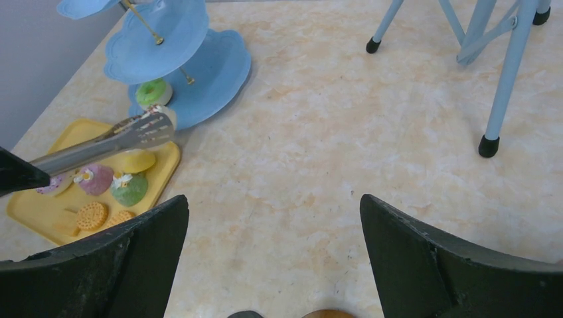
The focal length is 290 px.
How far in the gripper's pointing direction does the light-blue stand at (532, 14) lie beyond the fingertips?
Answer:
About 0.182 m.
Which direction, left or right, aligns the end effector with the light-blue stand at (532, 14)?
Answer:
Right.
